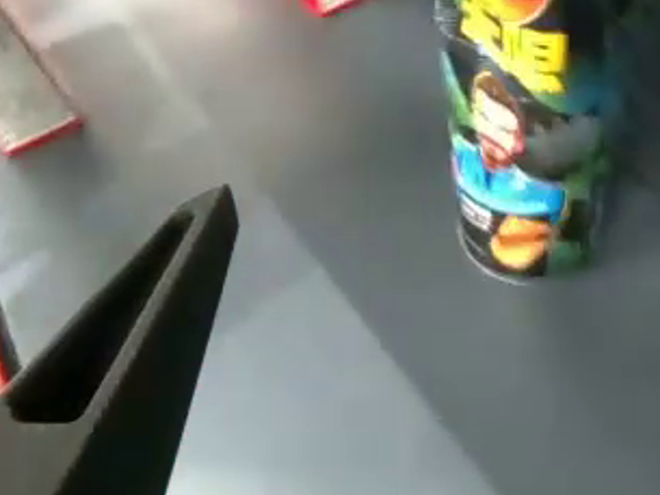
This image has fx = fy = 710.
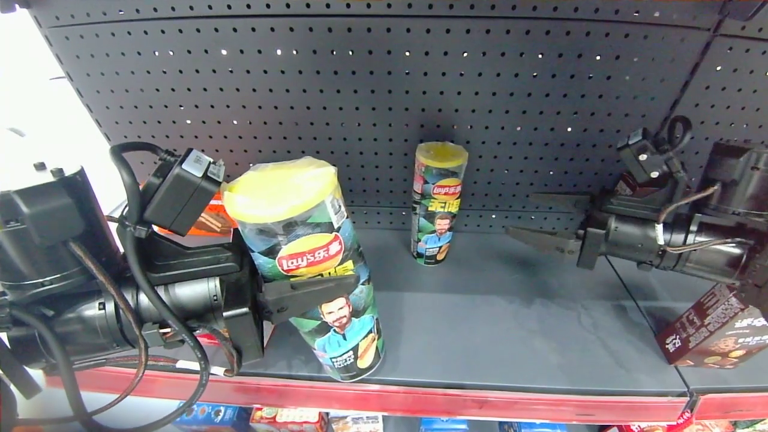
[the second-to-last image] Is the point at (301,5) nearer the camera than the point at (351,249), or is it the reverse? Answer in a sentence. The point at (351,249) is in front.
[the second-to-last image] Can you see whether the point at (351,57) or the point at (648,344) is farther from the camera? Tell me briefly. the point at (351,57)
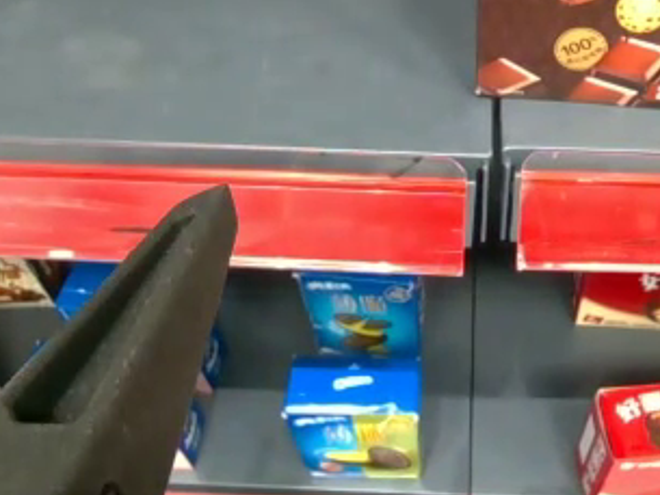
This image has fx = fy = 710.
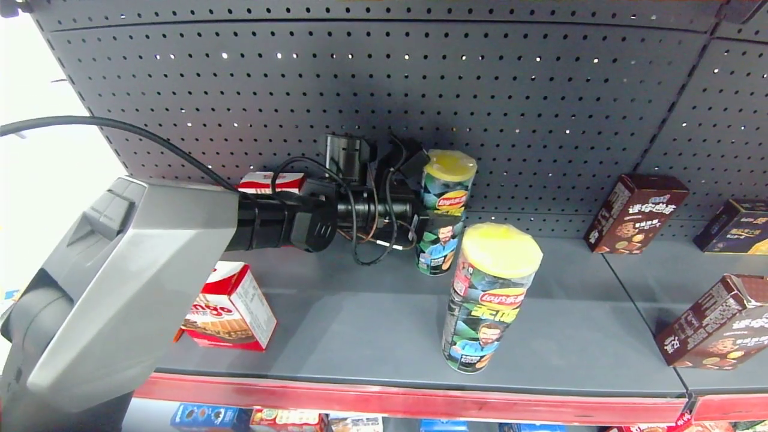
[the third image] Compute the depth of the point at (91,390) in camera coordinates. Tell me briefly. 8.8 cm or so.
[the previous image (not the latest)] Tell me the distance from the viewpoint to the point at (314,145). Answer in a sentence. The camera is 28.6 cm from the point at (314,145).
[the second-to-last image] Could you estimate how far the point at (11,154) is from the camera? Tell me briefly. 30.4 cm or so.
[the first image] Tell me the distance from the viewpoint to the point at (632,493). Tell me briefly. Roughly 26.6 cm from the viewpoint.
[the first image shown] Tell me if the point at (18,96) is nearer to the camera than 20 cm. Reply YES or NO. NO
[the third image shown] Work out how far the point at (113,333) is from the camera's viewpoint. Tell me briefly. Estimated at 9.6 cm.
